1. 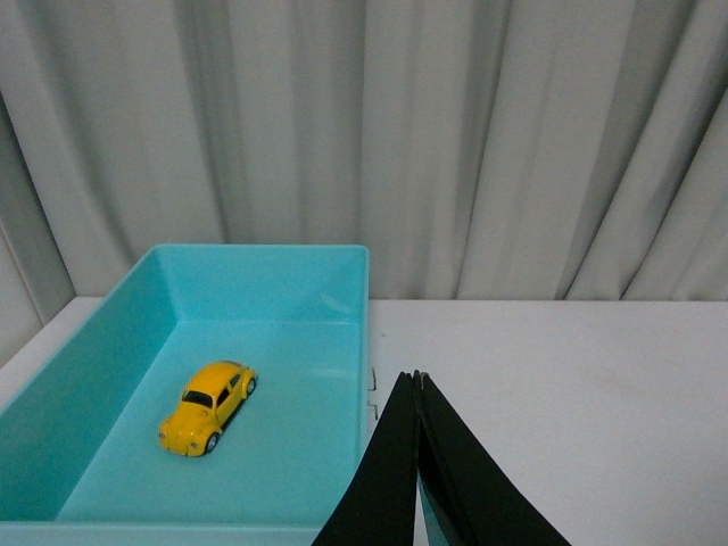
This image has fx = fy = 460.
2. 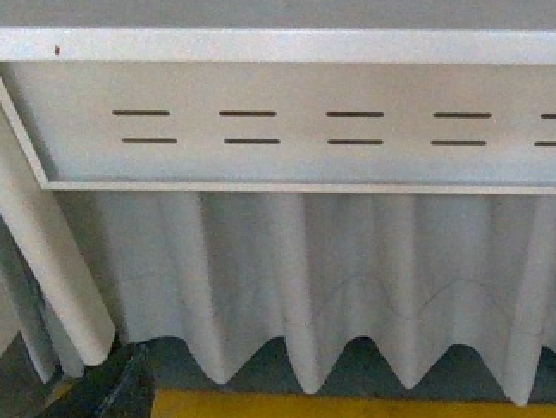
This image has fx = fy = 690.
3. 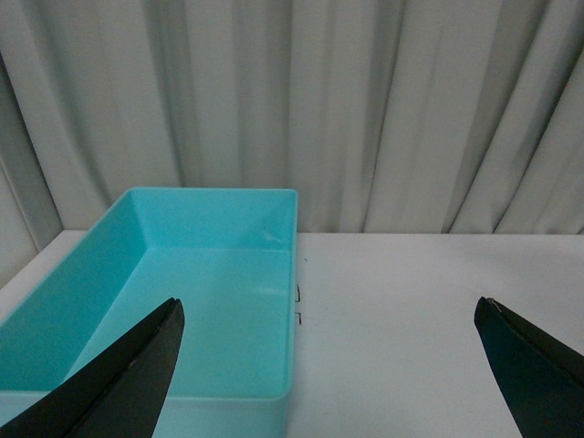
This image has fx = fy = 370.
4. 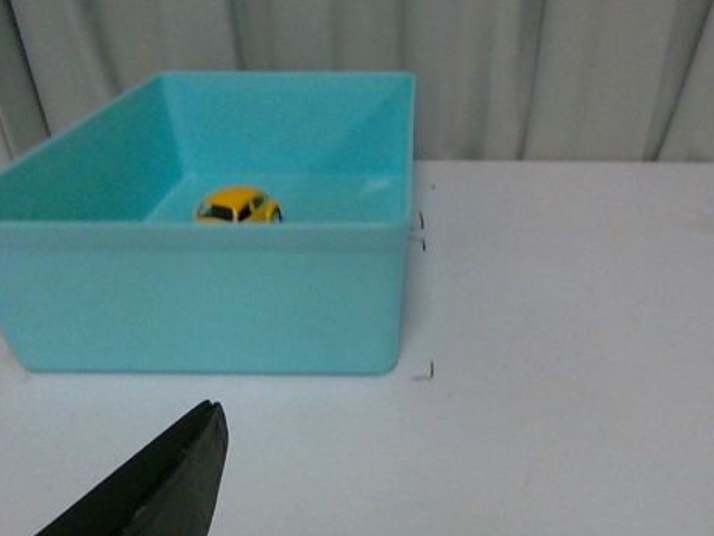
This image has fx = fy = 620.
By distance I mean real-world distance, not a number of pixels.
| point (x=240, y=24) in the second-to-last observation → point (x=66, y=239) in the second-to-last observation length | 43.8 centimeters |
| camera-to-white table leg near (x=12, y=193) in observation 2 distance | 60.0 centimeters |
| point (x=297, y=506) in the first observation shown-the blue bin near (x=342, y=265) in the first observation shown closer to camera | Point (x=297, y=506) in the first observation shown |
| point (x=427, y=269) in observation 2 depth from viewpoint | 72.9 centimeters |
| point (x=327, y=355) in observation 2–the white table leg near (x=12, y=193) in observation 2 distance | 38.5 centimeters |
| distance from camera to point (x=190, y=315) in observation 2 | 76.8 centimeters |
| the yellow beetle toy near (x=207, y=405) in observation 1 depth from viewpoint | 38.9 centimeters |
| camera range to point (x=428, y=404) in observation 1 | 8.5 centimeters |
